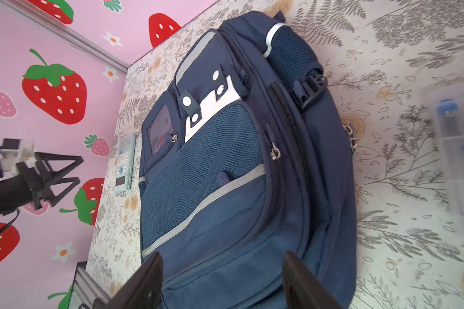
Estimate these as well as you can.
[INFO] forward gap from the jaw tips along the tool axis to the student bag seen at (219,215): 7 cm
